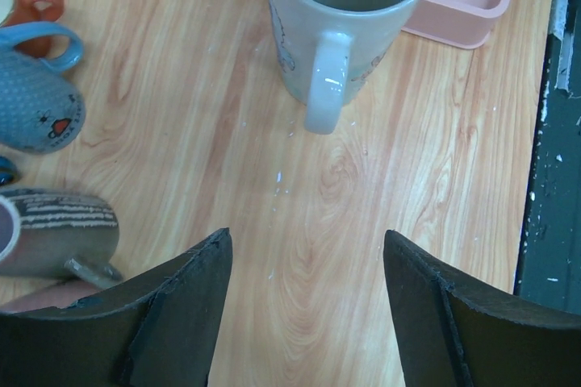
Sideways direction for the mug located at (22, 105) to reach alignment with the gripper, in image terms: right.
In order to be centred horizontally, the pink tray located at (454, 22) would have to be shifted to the left.
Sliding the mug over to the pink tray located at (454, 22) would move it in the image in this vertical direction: up.
